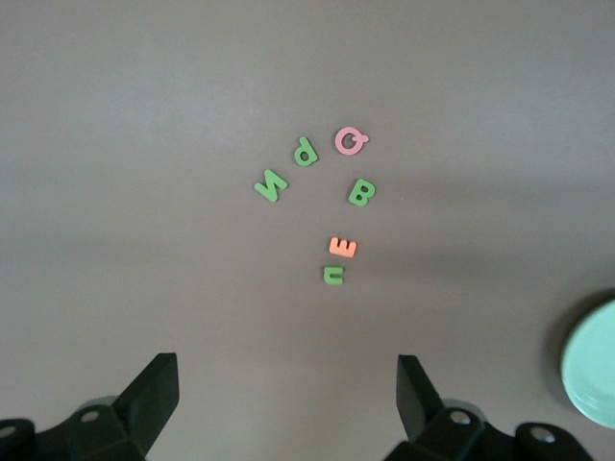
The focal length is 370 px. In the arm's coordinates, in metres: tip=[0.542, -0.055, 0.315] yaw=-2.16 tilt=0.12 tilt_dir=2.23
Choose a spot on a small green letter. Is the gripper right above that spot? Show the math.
Small green letter: at (363, 189)
Where the gripper would land: (311, 232)
Gap right in the picture ≈ 0.066 m
Gap up in the picture ≈ 0.055 m
Picture right, in the arm's axes = (cos(yaw), sin(yaw)) = (cos(-2.16), sin(-2.16)) = (-0.556, -0.831)
Picture up, in the arm's axes = (-sin(yaw), cos(yaw)) = (0.831, -0.556)
Move = gap right * picture right + gap up * picture up = 0.066 * (-0.556, -0.831) + 0.055 * (0.831, -0.556) = (0.009, -0.085) m
Goal = tip + move = (0.542, -0.055) + (0.009, -0.085) = (0.551, -0.140) m
Length of the move = sqrt(0.009^2 + (-0.085)^2) = 0.085 m
Lined up (within 0.02 m)? 0.085 >= 0.02, so no
